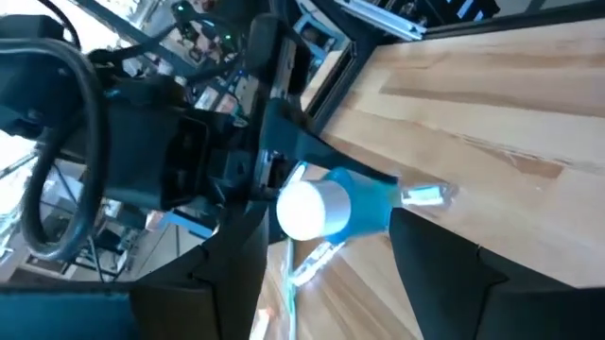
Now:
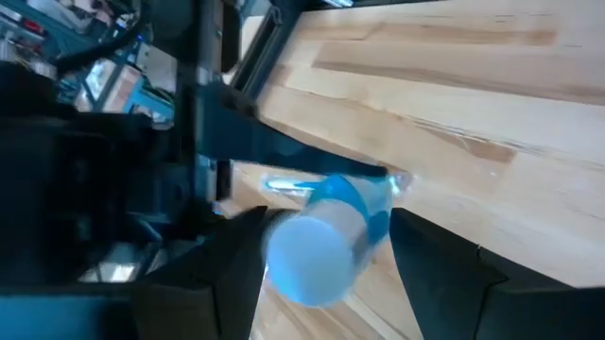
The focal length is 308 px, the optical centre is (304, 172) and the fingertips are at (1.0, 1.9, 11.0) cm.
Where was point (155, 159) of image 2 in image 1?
[231, 144]
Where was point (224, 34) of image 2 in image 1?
[294, 66]
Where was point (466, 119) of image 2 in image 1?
[517, 137]
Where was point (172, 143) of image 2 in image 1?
[244, 136]
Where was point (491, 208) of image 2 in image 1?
[534, 220]
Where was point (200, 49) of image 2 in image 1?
[276, 75]
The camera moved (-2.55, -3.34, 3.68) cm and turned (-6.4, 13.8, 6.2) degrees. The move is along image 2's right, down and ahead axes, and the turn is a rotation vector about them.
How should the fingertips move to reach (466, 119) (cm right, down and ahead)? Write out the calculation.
Match in image 1: (517, 137)
Lens distortion: small
Corrected for the turn = (517, 137) rotated by (6.4, -13.8, -6.2) degrees = (419, 91)
Shift in x = 419 - 466 = -47 px
Pixels from centre = 419 - 304 = 115 px
Depth = (focal length · move right - pixels from centre · move ahead) / shift = (308 · (-2.55) - 115 · 3.68) / (-47) = (-785.4 - 423.2) / (-47) = -1208.6 / (-47) = 25.7 cm
Right of the camera ≈ 13.7 cm
Down from the camera ≈ -4.5 cm
Offset = (right, down, depth) - fingertips = (13.7, -4.5, 25.7) - (1.0, 1.9, 11.0) = (12.7, -6.4, 14.7) cm
Between the fingers? no
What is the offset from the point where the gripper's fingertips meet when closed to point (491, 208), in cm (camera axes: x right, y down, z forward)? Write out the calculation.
Match in image 1: (534, 220)
Lens distortion: small
Corrected for the turn = (534, 220) rotated by (6.4, -13.8, -6.2) degrees = (435, 163)
Shift in x = 435 - 491 = -56 px
Pixels from centre = 435 - 304 = 131 px
Depth = (focal length · move right - pixels from centre · move ahead) / shift = (308 · (-2.55) - 131 · 3.68) / (-56) = (-785.4 - 482.08) / (-56) = -1267.48 / (-56) = 22.6 cm
Right of the camera = (x - centre x) · depth / focal length = (491 - 304) · 22.6 / 308 = 13.7 cm
Down from the camera = (y - centre y) · depth / focal length = (208 - 172) · 22.6 / 308 = 2.6 cm
Offset = (right, down, depth) - fingertips = (13.7, 2.6, 22.6) - (1.0, 1.9, 11.0) = (12.7, 0.7, 11.6) cm
Between the fingers? no
